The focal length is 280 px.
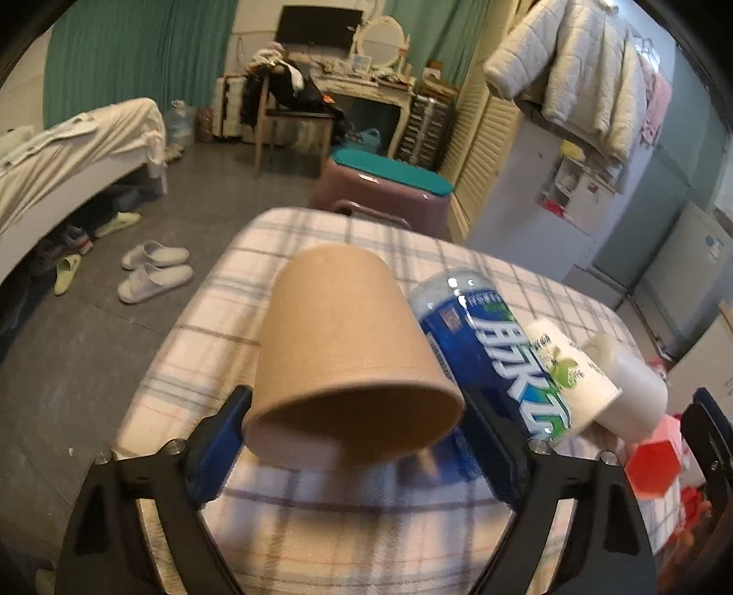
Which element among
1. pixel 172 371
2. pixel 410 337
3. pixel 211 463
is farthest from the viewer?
pixel 172 371

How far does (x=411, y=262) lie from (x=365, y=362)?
20.7 centimetres

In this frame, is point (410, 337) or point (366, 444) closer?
point (410, 337)

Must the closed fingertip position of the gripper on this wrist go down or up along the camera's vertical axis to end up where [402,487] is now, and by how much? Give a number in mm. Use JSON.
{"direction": "down", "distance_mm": 58}

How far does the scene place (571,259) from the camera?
1.10m

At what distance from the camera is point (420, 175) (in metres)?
0.65

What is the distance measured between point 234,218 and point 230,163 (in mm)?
877

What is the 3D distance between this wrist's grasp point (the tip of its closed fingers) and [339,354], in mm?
55

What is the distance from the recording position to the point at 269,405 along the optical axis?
0.250 ft

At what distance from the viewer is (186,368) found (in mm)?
146

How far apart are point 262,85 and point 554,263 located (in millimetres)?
1802

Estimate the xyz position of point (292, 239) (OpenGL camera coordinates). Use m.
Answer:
(-0.060, 0.070, -0.256)

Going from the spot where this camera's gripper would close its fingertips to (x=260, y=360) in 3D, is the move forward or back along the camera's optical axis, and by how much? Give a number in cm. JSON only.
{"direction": "back", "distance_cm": 3.1}

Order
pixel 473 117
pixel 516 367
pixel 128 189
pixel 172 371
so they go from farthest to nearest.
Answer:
pixel 473 117 → pixel 128 189 → pixel 172 371 → pixel 516 367

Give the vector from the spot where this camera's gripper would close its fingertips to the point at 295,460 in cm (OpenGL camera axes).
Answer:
(-2.7, -3.1, 1.8)

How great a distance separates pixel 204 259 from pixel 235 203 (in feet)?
1.61

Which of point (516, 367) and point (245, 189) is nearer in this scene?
point (516, 367)

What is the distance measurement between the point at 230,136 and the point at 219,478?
275.4 cm

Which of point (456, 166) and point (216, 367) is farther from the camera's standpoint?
point (456, 166)

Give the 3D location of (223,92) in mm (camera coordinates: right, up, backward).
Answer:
(-1142, 1904, -1659)

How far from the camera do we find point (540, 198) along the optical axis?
93.7 cm

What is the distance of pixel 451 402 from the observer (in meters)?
0.09

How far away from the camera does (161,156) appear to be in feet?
3.35

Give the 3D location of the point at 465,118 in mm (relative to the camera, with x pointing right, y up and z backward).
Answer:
(792, 1420, -1577)

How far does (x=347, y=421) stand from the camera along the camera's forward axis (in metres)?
0.13

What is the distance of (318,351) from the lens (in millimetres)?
83

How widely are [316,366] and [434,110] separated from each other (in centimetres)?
223.4
